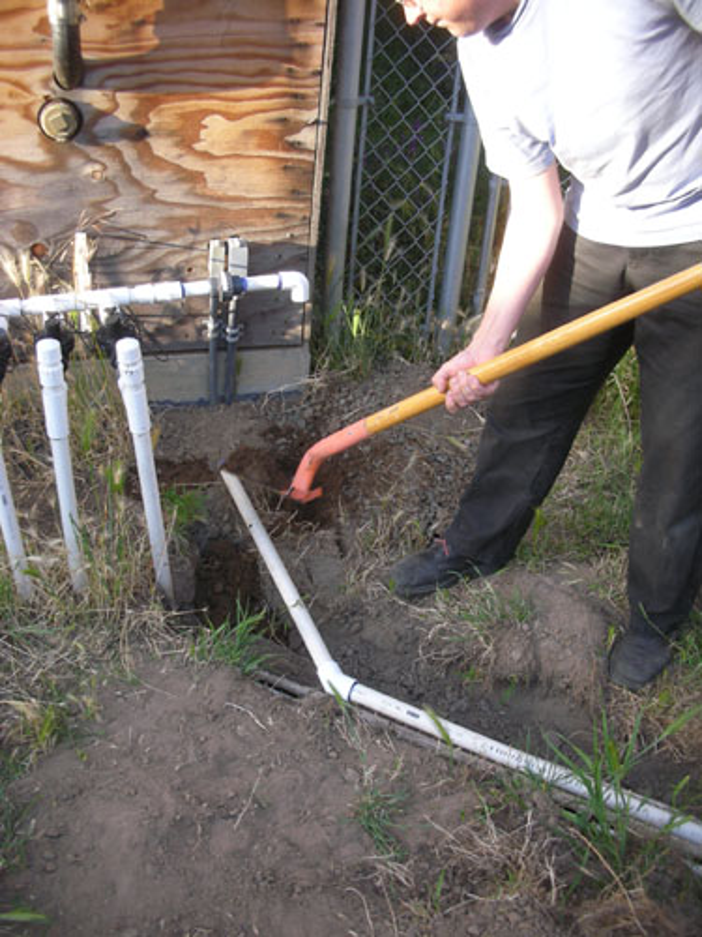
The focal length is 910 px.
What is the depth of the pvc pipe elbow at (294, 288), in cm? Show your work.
Edges: (294, 270), (294, 303)
True span ≈ 10.5 cm
Span in the image = 303 - 270 = 33 px
Depth = focal length · true span / span in the image = 910 · 10.5 / 33 = 289.5 cm
